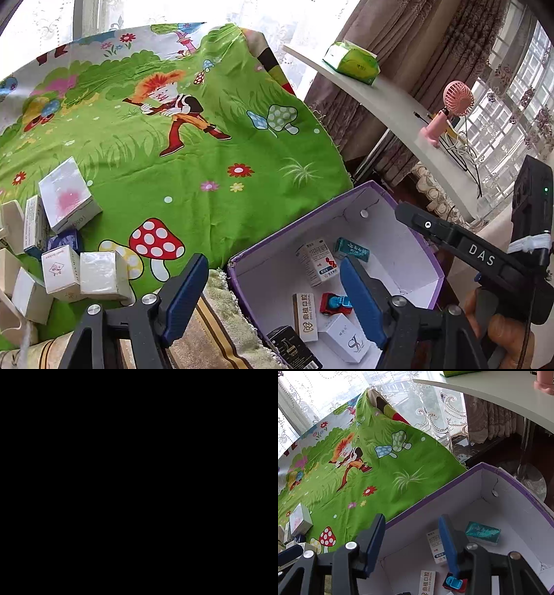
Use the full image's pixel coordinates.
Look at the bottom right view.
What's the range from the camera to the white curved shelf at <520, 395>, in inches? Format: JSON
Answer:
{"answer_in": 8.0}
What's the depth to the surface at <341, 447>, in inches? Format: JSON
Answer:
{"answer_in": 20.0}
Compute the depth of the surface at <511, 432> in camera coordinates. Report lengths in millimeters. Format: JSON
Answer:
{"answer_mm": 930}
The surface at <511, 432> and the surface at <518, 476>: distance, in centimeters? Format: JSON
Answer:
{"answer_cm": 41.8}
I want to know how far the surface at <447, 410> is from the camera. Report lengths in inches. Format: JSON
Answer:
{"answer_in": 33.8}
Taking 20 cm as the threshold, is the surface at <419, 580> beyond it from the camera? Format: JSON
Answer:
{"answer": true}
